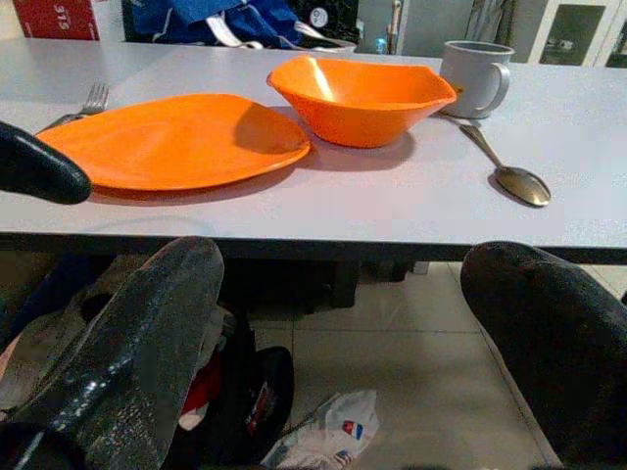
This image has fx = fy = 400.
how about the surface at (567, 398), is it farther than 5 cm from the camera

yes

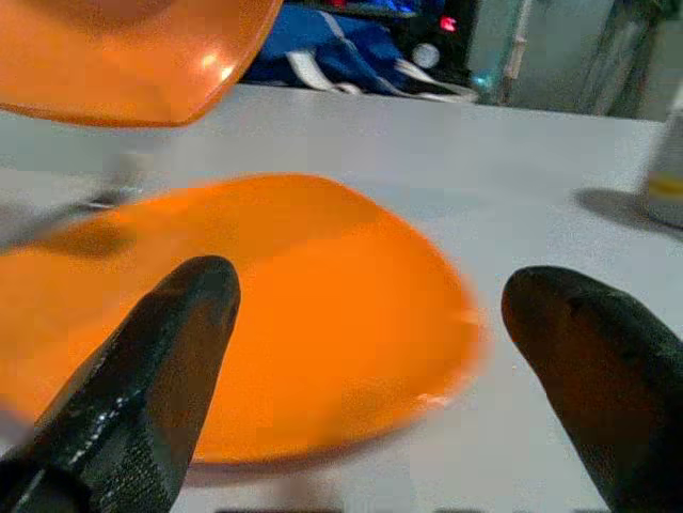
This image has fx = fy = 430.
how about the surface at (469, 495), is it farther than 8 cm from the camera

yes

